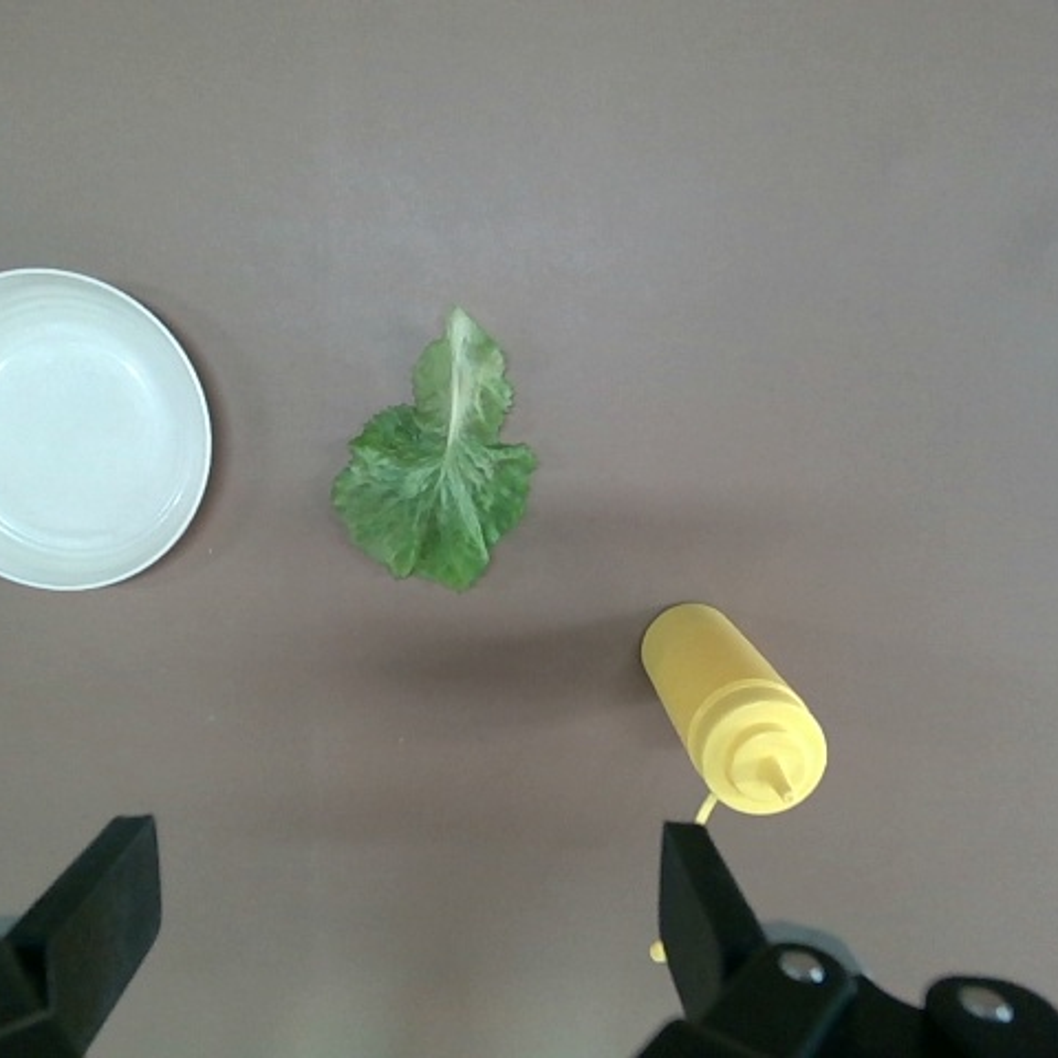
The picture puts the bottle near (757, 743) at a depth of 40.4 cm.
The physical width of the bottle near (757, 743) comes out to 6.2 cm.
